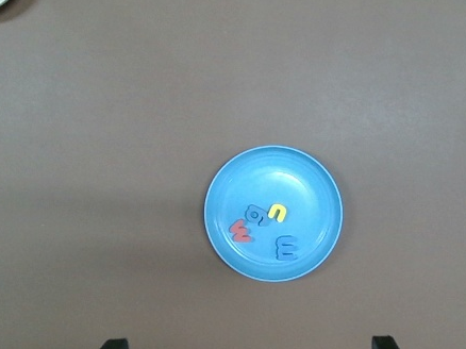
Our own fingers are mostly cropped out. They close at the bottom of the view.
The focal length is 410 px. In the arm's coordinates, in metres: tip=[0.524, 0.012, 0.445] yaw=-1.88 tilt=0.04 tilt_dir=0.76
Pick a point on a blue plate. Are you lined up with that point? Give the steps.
Blue plate: at (272, 213)
Going straight down, the gripper lands at: (279, 204)
Offset right in the image ≈ -0.010 m
Offset up in the image ≈ -0.013 m
Image right, in the arm's axes = (cos(yaw), sin(yaw)) = (cos(-1.88), sin(-1.88)) = (-0.304, -0.953)
Image up, in the arm's axes = (-sin(yaw), cos(yaw)) = (0.953, -0.304)
Move = offset right × image right + offset up × image up = -0.010 × (-0.304, -0.953) + (-0.013) × (0.953, -0.304) = (-0.009, 0.013) m
Target = tip + move = (0.524, 0.012) + (-0.009, 0.013) = (0.515, 0.025) m
Distance to move = √((-0.009)² + 0.013²) = 0.016 m
Lined up (within 0.02 m)? 0.016 < 0.02, so yes
